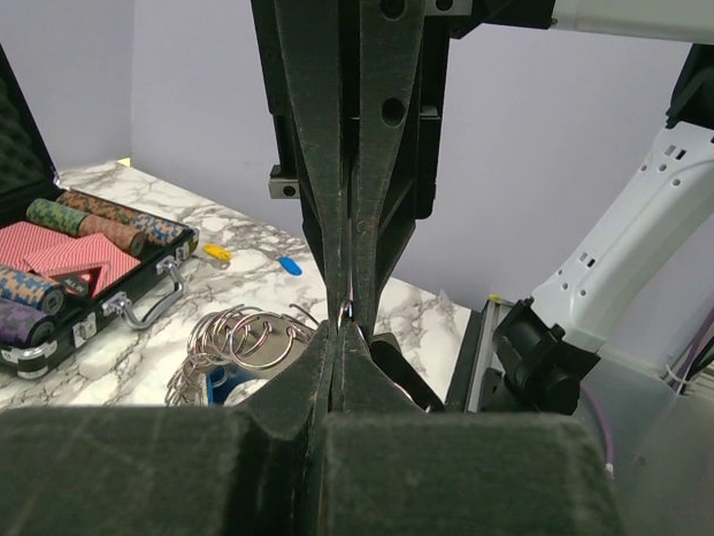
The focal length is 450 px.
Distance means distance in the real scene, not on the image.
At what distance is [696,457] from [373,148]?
61.5cm

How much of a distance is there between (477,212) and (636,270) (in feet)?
1.166

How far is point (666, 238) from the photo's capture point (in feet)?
1.149

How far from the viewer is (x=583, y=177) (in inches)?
25.02

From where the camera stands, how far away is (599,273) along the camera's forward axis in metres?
0.373

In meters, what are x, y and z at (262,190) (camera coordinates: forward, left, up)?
(0.822, 0.171, 0.141)

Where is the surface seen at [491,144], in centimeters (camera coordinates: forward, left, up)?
(66.1, -19.7, 18.1)

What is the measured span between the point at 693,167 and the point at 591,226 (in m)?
0.340

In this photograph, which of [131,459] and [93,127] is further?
[93,127]

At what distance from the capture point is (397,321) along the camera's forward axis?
2.050 ft

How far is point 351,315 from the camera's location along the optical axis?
15.3 centimetres

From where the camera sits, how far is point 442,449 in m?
0.032

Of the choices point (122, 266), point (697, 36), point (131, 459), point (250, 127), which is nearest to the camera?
point (131, 459)

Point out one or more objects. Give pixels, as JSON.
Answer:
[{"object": "small ring", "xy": [347, 308]}]

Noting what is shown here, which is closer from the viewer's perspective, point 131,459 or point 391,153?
point 131,459

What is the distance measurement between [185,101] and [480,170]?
0.531 meters

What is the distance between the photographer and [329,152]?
154mm

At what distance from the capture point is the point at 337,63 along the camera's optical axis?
0.488 feet
